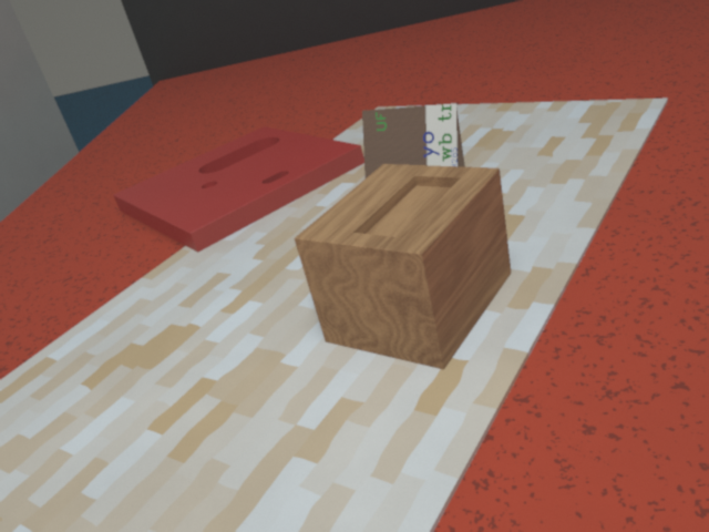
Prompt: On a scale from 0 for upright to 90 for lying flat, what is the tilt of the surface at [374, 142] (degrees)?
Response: 22 degrees.

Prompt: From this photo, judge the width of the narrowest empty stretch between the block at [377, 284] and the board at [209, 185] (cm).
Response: 12.1 cm.

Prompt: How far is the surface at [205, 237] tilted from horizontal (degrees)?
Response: 90 degrees.

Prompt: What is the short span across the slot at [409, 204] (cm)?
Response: 2.2 cm.

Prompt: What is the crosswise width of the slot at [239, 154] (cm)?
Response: 2.6 cm.

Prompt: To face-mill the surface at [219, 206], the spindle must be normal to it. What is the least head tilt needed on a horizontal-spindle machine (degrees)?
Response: 90 degrees.

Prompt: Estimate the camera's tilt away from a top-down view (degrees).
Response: 61 degrees.

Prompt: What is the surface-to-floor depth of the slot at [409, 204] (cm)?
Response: 0.5 cm.

